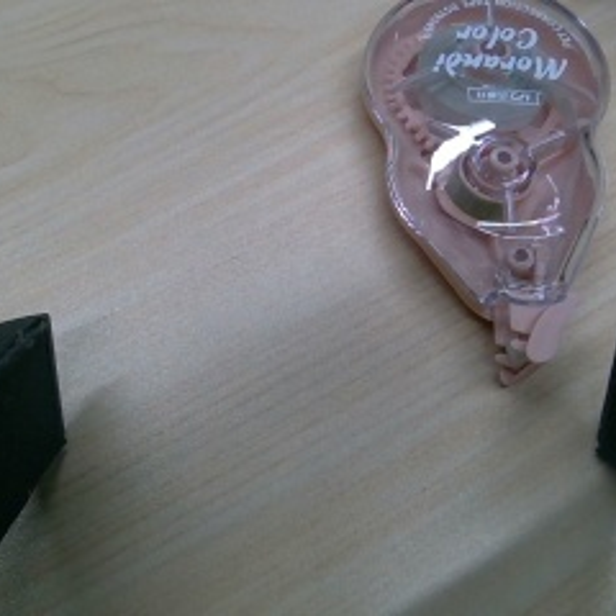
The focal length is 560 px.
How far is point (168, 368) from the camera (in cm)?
10.4
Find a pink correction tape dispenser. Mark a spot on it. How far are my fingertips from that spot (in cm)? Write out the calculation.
Where the fingertips would meet: pixel (327, 345), depth: about 11.4 cm
Pink correction tape dispenser: pixel (486, 70), depth: about 11.4 cm
Ahead = object depth - fingertip depth = 11.4 - 11.4 = 0.0 cm
Right of the fingertips: about 3.3 cm
Down from the fingertips: about -5.7 cm
Straight-line distance = sqrt(ahead^2 + right^2 + down^2) = sqrt(0.0^2 + 3.3^2 + (-5.7)^2) = 6.6 cm
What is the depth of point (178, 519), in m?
0.092
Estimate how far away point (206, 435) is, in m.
0.099
